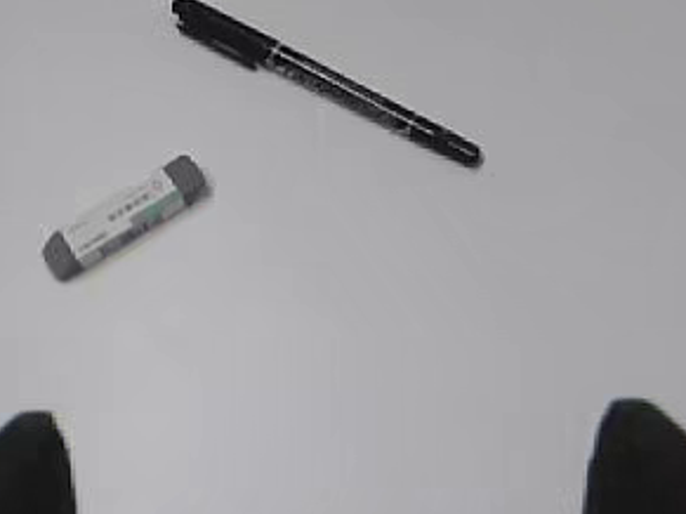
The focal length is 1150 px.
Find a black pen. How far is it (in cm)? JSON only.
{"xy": [253, 50], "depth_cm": 44.9}
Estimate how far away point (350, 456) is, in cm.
38.6
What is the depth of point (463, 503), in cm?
37.7
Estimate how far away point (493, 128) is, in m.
0.435
